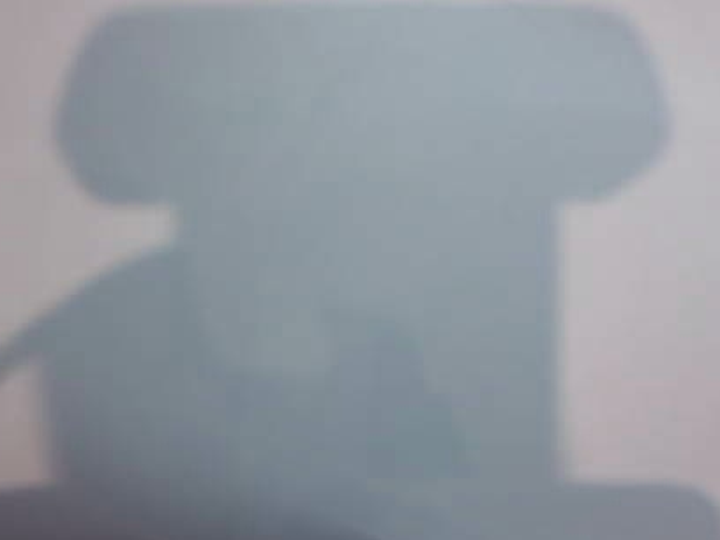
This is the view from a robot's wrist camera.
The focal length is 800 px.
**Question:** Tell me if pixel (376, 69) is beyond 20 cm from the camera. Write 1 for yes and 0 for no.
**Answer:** 0

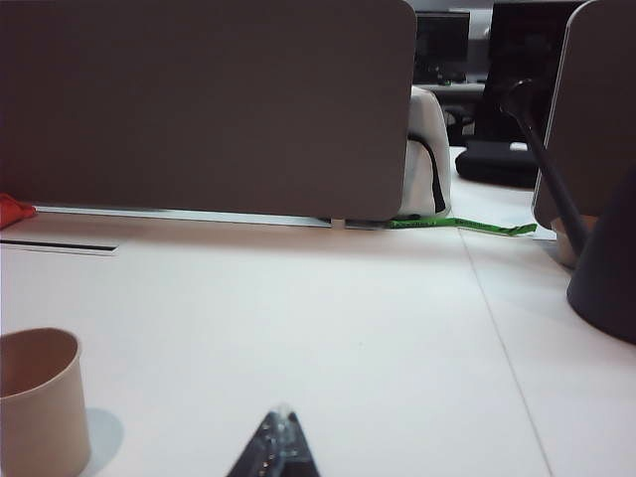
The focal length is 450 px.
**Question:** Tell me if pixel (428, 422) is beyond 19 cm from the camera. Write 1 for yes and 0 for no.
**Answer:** 1

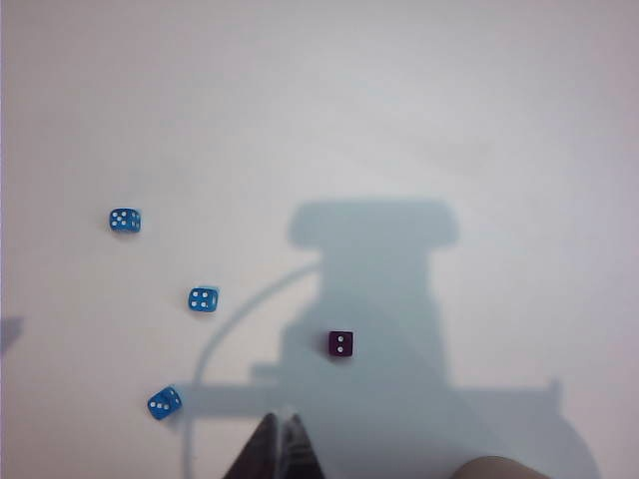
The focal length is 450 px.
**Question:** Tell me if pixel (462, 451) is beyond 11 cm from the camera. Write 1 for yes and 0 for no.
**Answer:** 1

